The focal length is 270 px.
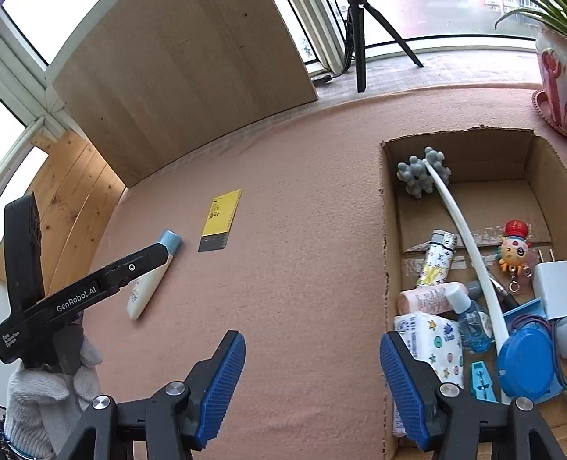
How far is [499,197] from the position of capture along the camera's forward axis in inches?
7.76

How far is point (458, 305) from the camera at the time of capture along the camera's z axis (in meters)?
0.14

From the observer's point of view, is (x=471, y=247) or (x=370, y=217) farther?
(x=370, y=217)

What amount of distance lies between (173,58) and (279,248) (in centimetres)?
42.1

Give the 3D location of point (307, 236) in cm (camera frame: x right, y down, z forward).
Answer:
(2.5, 0.7, 28.2)

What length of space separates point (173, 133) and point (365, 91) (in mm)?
391

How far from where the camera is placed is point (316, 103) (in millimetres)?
438

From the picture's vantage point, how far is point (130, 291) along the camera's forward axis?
392mm

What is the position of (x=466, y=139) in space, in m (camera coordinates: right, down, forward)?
(0.159, -0.088, 0.192)

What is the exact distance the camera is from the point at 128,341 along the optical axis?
1.096 ft

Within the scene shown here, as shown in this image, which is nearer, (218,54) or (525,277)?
(525,277)

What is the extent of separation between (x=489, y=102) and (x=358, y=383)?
40.1cm

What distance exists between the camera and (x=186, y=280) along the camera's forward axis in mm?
335

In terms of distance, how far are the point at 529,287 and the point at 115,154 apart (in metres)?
0.80

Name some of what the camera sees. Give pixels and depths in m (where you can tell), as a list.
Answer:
- tissue pack [430, 344]: 0.123 m
- blue lid [525, 364]: 0.096 m
- lighter [435, 259]: 0.188 m
- white charger [556, 288]

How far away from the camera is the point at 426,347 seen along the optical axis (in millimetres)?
123

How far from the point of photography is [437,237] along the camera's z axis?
19.7 centimetres

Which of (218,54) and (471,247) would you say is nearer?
(471,247)
